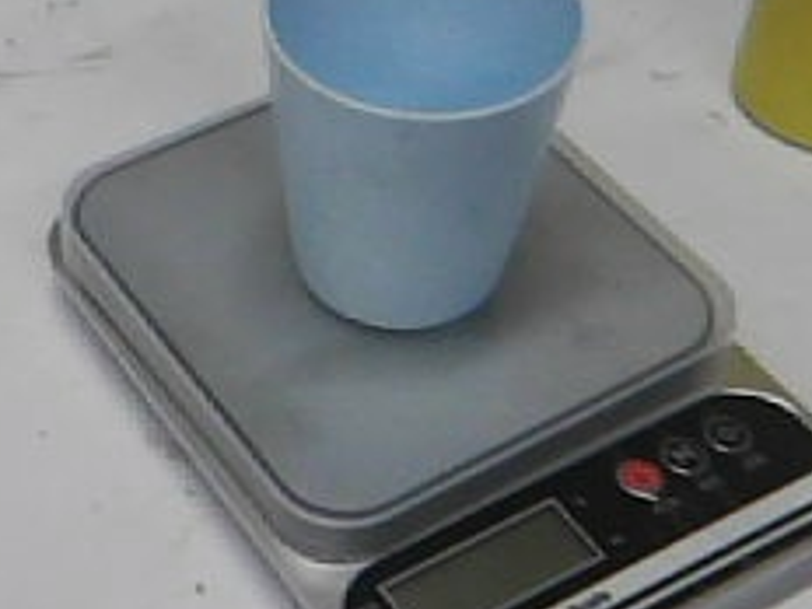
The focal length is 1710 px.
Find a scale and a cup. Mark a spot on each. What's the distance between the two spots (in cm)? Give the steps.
Scale: pixel (516, 502), depth ≈ 43.6 cm
Cup: pixel (421, 29), depth ≈ 43.9 cm
Difference in the image plane ≈ 12.3 cm
Depth difference = 43.9 - 43.6 = 0.3 cm
Total distance = sqrt(difference in the image plane^2 + depth difference^2) = sqrt(12.3^2 + 0.3^2) = 12.3 cm
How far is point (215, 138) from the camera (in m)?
0.498
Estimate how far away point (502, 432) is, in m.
0.432
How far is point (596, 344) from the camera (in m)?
0.450
